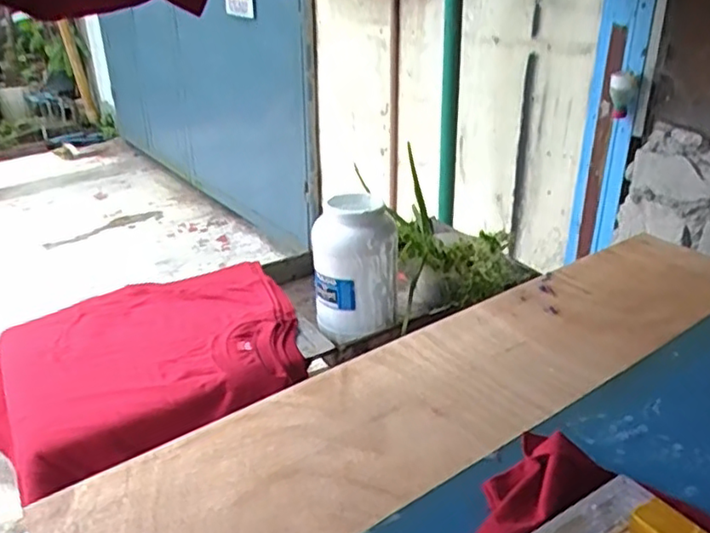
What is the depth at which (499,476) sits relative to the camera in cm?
75.0

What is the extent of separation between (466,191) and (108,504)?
1659 millimetres

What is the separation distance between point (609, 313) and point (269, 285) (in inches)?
24.74

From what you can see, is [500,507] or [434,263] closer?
[500,507]

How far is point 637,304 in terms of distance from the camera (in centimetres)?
110.8

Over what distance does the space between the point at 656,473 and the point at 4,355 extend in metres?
1.008

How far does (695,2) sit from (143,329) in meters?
1.290

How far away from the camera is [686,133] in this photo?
4.671 feet

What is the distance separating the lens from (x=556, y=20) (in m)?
1.723

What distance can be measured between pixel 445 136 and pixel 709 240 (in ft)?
2.613

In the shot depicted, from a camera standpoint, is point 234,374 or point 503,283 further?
point 503,283

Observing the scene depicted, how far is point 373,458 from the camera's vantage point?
2.638 ft

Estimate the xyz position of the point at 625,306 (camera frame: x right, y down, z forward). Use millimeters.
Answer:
(471, 69, 1110)

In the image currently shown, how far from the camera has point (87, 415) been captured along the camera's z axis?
3.071 feet

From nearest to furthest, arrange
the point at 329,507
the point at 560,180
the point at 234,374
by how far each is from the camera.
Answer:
the point at 329,507
the point at 234,374
the point at 560,180

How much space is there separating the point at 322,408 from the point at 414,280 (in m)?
0.414

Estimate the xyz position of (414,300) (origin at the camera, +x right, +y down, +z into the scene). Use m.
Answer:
(0.116, 0.068, 1.254)

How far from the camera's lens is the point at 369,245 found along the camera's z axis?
3.590 feet

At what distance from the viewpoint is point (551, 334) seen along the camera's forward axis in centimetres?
104.9

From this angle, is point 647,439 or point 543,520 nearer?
point 543,520

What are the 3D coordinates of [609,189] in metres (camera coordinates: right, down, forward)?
(0.639, -0.194, 1.602)

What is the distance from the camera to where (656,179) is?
1467mm

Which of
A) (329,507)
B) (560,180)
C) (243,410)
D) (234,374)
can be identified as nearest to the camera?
(329,507)
